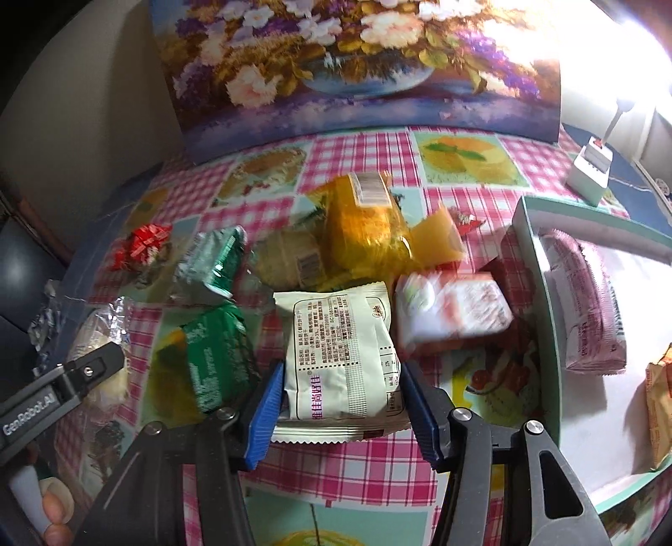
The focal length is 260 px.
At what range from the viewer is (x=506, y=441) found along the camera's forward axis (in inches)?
2.39

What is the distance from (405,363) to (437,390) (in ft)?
0.07

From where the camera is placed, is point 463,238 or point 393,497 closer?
point 393,497

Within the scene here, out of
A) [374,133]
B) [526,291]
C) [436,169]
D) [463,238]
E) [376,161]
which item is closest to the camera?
[526,291]

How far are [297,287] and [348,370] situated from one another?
0.08 m

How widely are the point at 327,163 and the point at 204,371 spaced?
0.24 metres

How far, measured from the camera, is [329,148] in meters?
0.28

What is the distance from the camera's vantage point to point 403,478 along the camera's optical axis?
0.11 m

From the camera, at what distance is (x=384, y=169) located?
23.7cm

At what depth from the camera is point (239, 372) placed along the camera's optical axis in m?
0.14

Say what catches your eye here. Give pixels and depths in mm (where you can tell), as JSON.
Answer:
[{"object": "pink packet", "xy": [588, 303]}, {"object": "green packet", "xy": [214, 360], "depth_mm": 144}, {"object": "cream snack packet", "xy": [342, 357], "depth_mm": 109}, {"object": "tray", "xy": [546, 336], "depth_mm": 115}]

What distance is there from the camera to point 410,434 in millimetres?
126

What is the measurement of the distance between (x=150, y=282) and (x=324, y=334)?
0.791ft

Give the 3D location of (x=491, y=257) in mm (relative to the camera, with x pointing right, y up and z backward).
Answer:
(112, 29, -168)

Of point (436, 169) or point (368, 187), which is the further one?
point (436, 169)

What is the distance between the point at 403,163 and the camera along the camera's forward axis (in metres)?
0.24

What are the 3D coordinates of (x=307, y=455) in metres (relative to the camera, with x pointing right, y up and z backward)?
(-0.019, -0.094, -0.130)

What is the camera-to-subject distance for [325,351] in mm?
112
